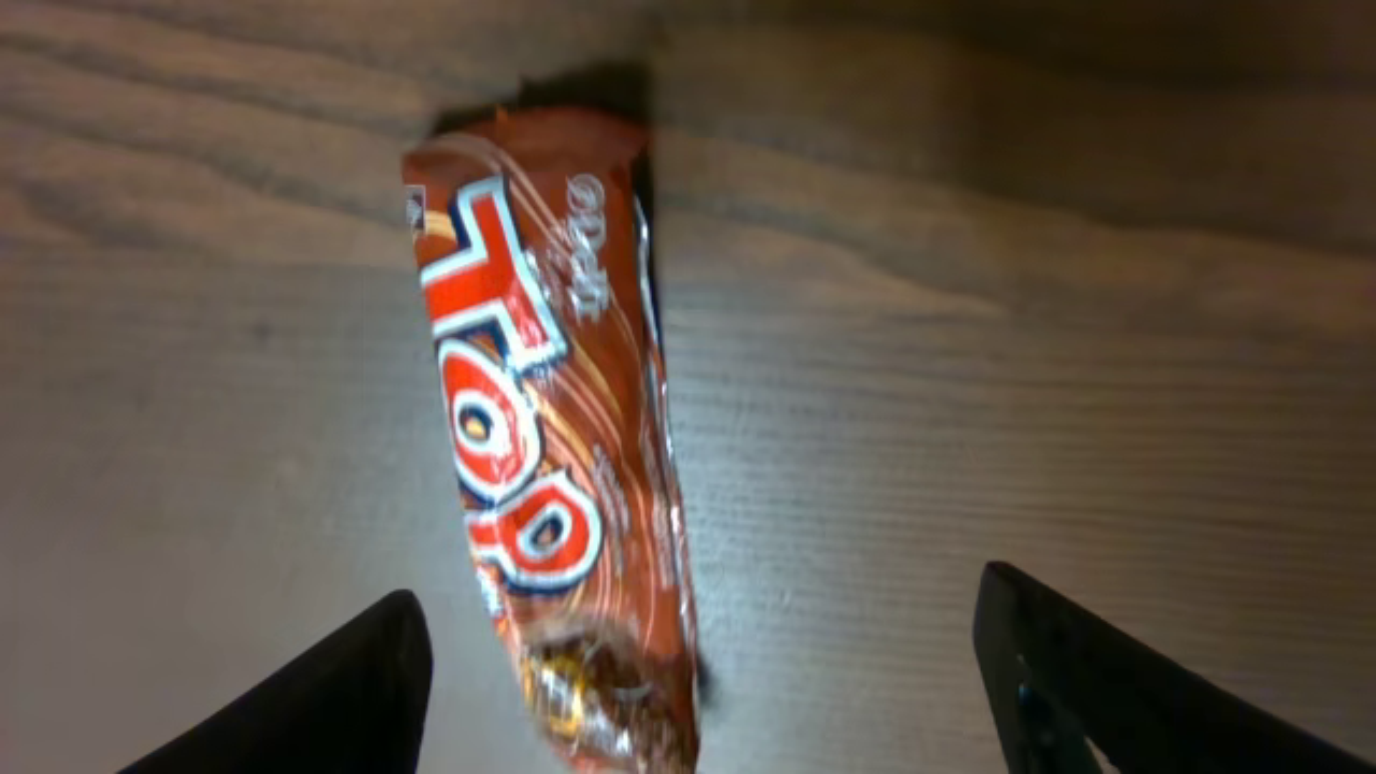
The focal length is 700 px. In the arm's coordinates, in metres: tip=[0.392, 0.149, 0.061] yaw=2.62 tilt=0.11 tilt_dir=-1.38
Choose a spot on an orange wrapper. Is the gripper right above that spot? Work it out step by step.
Orange wrapper: at (523, 203)
Going straight down, the gripper lands at: (705, 432)
Offset right in the image ≈ -0.030 m
Offset up in the image ≈ 0.054 m
Image right, in the arm's axes = (cos(yaw), sin(yaw)) = (cos(2.62), sin(2.62)) = (-0.867, 0.498)
Image up, in the arm's axes = (-sin(yaw), cos(yaw)) = (-0.498, -0.867)
Move = offset right × image right + offset up × image up = -0.030 × (-0.867, 0.498) + 0.054 × (-0.498, -0.867) = (-0.001, -0.062) m
Goal = tip + move = (0.392, 0.149) + (-0.001, -0.062) = (0.391, 0.087) m
Length of the move = √((-0.001)² + (-0.062)²) = 0.062 m
Lined up (within 0.02 m)? 0.062 ≥ 0.02, so no
